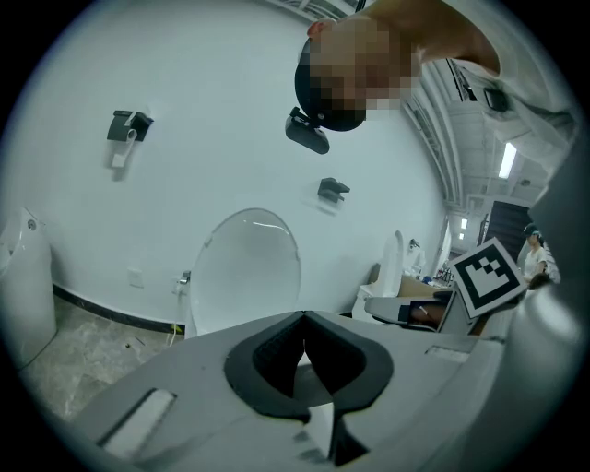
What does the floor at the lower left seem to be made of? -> The floor seems to be made of stone or stone-look tile.
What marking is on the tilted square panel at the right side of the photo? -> It has a blocky black-and-white square code marker on it.
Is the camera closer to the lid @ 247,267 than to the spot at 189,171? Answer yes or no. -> Yes
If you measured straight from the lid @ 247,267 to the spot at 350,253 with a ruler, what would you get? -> approx 87.0 cm
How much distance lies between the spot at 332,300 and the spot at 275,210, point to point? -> It's about 86.1 cm.
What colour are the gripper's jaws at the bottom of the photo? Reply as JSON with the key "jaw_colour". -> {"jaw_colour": "black"}
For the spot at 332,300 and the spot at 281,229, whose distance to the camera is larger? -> The spot at 332,300, by depth.
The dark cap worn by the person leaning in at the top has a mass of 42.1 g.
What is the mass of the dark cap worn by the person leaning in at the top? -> The dark cap has a mass of 42.1 g.
